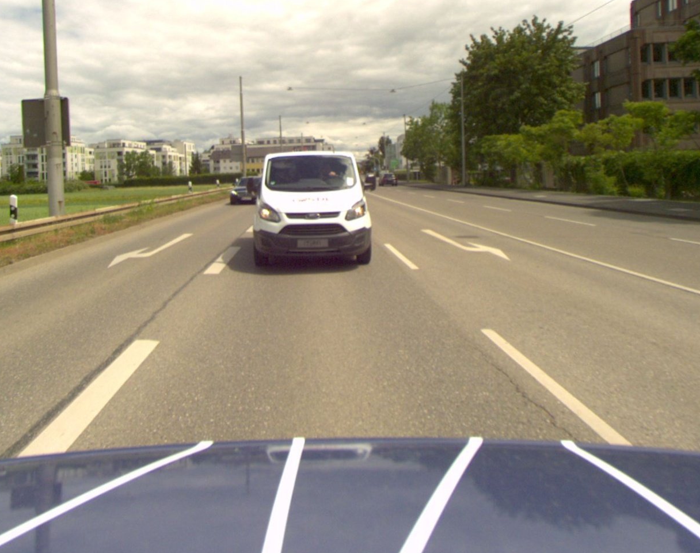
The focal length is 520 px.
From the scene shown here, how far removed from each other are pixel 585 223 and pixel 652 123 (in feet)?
33.2

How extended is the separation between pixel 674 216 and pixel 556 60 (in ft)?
92.5

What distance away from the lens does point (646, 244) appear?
12.3 m

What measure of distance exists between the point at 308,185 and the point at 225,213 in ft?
39.1

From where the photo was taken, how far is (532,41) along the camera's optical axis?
44763 millimetres

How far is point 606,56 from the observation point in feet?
159

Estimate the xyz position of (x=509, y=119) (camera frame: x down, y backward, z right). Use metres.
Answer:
(-13.19, -43.56, 13.18)

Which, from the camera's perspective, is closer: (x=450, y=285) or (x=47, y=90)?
(x=450, y=285)

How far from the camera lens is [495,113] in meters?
50.6

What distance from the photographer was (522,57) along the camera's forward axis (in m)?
41.2

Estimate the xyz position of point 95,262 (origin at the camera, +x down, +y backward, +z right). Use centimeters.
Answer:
(-29, -1002, -504)

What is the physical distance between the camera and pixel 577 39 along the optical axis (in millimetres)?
43363

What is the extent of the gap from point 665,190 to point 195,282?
84.4 feet

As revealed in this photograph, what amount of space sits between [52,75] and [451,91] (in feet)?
159

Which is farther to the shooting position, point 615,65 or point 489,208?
point 615,65

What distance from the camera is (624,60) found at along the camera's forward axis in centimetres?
4567

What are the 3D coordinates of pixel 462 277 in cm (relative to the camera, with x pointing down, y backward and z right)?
(-6, -871, 175)

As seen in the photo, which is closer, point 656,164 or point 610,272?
point 610,272

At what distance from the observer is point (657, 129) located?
77.2 feet

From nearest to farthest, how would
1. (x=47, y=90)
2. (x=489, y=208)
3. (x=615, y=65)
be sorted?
(x=47, y=90) < (x=489, y=208) < (x=615, y=65)

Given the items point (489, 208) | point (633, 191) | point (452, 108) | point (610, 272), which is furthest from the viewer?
point (452, 108)

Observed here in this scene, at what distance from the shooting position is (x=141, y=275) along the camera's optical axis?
870cm

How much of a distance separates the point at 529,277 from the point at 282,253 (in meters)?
3.85
